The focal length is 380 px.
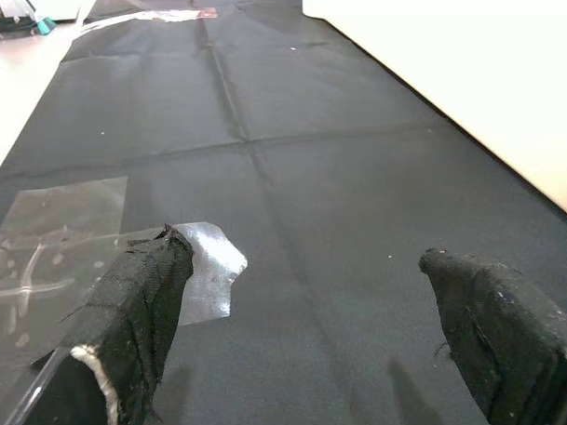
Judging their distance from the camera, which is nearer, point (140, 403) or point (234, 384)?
point (140, 403)

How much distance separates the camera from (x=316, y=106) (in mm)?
330

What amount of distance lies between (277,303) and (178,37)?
40.8cm

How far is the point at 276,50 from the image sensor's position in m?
0.437

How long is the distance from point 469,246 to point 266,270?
114 millimetres

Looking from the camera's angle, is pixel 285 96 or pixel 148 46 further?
pixel 148 46

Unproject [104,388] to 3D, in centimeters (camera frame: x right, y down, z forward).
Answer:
(-2.9, 2.8, 6.1)

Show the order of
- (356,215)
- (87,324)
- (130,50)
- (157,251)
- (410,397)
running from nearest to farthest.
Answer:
(87,324) → (157,251) → (410,397) → (356,215) → (130,50)

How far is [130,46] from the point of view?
439mm

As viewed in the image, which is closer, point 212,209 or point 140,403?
point 140,403

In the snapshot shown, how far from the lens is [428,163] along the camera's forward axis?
0.267m

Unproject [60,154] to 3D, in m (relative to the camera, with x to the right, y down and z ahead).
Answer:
(-0.160, -0.041, 0.270)

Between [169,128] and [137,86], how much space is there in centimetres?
9.1

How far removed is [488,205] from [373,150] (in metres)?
0.087

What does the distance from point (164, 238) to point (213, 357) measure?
0.301ft

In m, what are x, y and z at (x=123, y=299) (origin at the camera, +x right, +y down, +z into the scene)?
(-0.028, 0.015, 0.066)

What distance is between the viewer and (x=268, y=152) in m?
0.275

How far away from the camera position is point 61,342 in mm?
58

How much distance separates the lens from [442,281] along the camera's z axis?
0.092 metres

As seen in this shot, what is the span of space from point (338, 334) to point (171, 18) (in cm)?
53.0

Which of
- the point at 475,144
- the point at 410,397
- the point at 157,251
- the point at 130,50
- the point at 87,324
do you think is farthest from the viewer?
the point at 130,50

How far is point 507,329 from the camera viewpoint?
68 millimetres

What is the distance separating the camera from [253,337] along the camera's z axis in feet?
0.560
